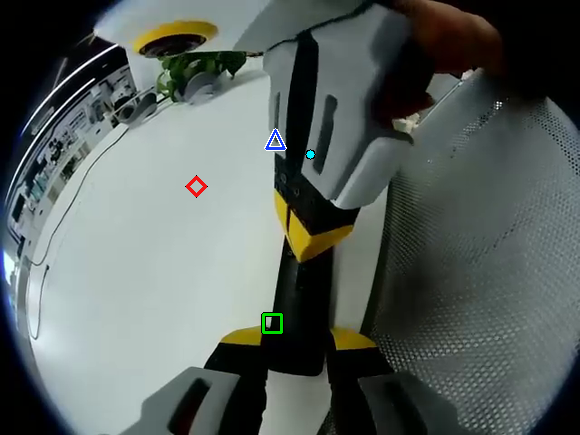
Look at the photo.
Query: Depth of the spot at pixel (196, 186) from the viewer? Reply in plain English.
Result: It's about 0.199 meters away.
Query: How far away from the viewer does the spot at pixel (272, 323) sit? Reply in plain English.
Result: I'd estimate 0.124 meters.
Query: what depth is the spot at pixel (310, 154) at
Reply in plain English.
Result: Roughly 0.066 meters from the viewpoint.
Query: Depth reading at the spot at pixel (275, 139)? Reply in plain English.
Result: 0.092 meters from the camera.
